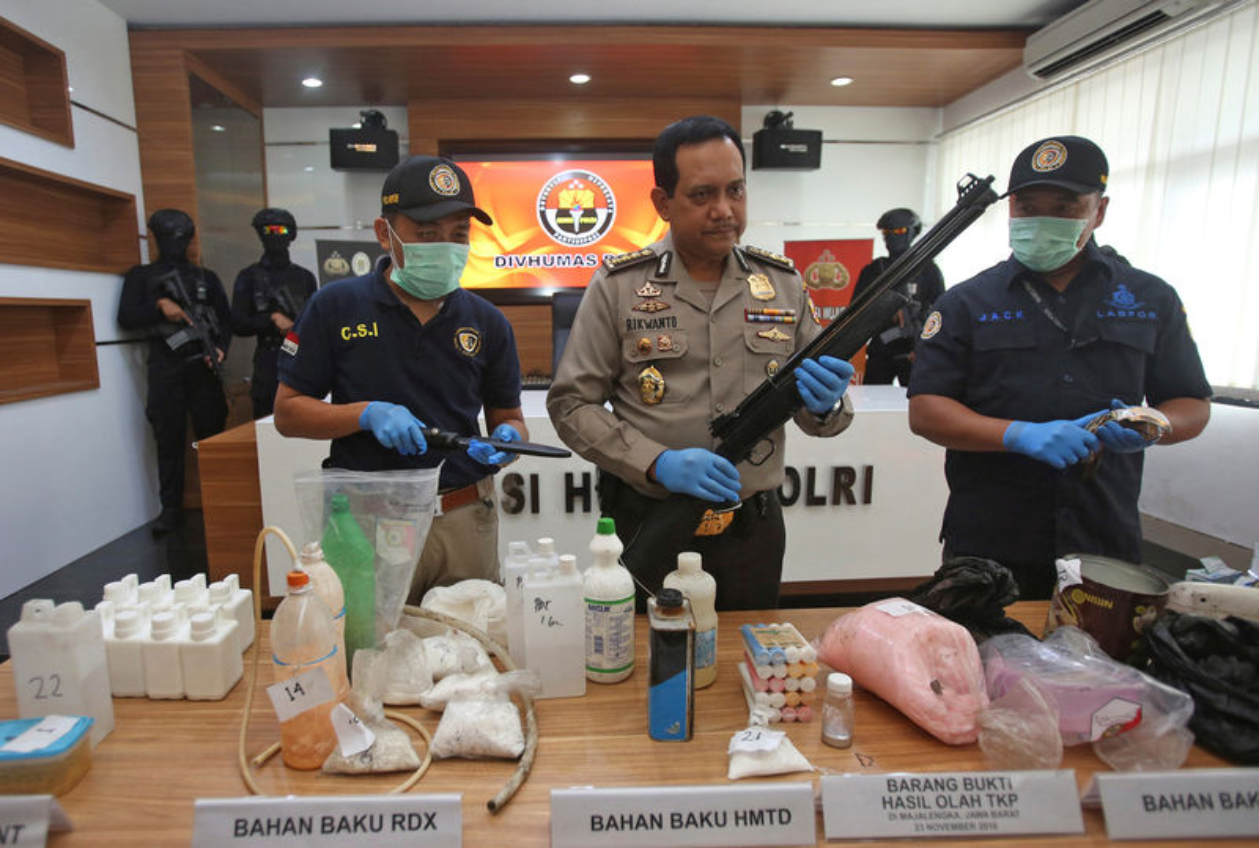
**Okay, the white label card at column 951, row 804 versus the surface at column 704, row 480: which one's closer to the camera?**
the white label card at column 951, row 804

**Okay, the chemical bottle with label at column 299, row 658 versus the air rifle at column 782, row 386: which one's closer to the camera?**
the chemical bottle with label

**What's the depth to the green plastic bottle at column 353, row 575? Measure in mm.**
1184 millimeters

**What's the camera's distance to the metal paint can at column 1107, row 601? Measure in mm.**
1233 millimeters

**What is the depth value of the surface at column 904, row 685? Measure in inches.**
44.8 inches

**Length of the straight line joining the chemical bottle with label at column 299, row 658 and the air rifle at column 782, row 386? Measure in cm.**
94.7 centimeters

